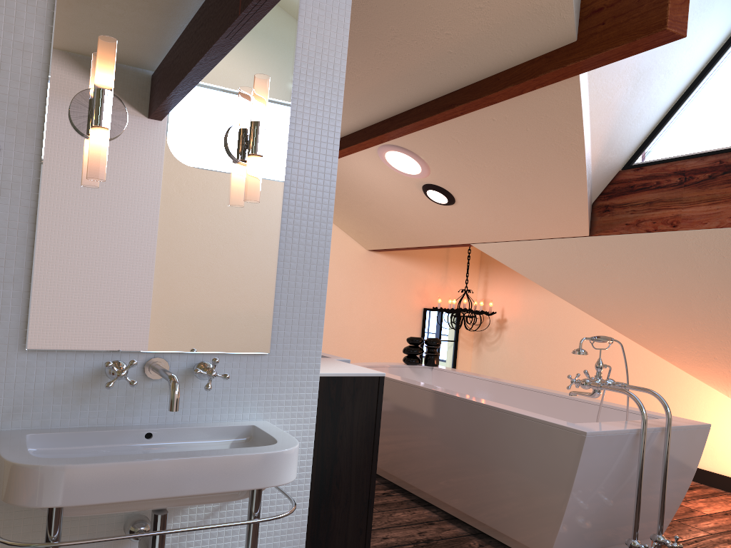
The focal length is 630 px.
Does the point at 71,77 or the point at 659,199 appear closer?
the point at 71,77

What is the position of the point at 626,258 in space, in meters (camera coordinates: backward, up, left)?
(-3.51, 0.23, -1.45)

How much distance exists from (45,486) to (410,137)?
286 cm

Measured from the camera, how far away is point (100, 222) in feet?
5.05

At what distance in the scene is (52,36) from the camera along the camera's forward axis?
1.49 metres

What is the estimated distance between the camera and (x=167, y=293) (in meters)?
1.62

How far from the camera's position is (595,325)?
205 inches

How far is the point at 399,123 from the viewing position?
11.2ft

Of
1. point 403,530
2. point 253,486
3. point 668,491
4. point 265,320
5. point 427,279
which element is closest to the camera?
point 253,486

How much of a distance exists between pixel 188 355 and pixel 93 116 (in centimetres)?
63

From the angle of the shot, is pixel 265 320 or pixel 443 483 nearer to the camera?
pixel 265 320

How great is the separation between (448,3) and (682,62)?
1292 millimetres

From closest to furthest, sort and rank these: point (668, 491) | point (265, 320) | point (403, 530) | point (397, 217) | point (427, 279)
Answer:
point (265, 320), point (668, 491), point (403, 530), point (397, 217), point (427, 279)

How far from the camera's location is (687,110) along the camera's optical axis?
127 inches

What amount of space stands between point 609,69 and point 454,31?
2.45ft

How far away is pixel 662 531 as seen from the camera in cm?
266

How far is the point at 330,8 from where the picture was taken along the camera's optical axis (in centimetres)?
186

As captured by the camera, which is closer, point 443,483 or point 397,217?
point 443,483

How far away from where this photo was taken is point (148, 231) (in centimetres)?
159

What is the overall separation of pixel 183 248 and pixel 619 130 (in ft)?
8.07

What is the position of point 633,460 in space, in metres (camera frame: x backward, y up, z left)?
(-2.64, -0.67, -1.12)

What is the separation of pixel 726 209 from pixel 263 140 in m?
2.34

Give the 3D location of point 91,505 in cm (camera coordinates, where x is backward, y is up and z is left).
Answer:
(-132, -43, 57)
